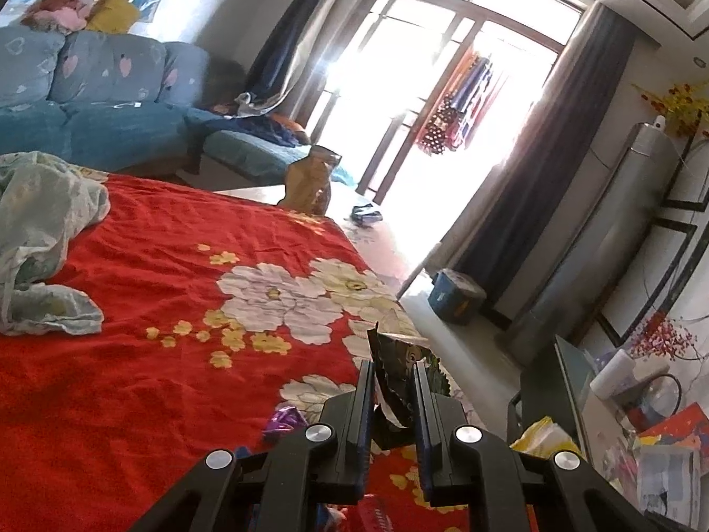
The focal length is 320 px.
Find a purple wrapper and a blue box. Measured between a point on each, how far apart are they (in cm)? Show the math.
Purple wrapper: pixel (285, 417), depth ~ 24.8 cm
Blue box: pixel (456, 295), depth ~ 193.9 cm
Difference in the image plane ~ 48.2 cm
Depth difference = 193.9 - 24.8 = 169.1 cm
Straight-line distance = sqrt(difference in the image plane**2 + depth difference**2) = sqrt(48.2**2 + 169.1**2) = 175.8 cm
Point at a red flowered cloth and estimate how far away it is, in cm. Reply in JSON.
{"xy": [131, 377], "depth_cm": 19.5}
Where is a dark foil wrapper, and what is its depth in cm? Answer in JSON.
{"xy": [400, 367], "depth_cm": 12.6}
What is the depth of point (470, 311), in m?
2.007
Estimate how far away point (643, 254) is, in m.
1.565
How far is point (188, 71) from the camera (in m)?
1.771
